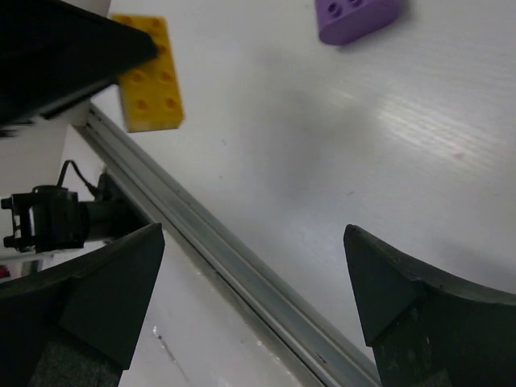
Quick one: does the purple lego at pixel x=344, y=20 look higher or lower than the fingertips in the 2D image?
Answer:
higher
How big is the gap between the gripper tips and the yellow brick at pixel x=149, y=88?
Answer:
10.0 cm
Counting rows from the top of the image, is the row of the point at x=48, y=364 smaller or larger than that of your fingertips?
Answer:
larger
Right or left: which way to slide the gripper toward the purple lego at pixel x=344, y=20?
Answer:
right
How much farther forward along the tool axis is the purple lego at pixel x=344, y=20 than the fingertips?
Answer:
16.4 cm
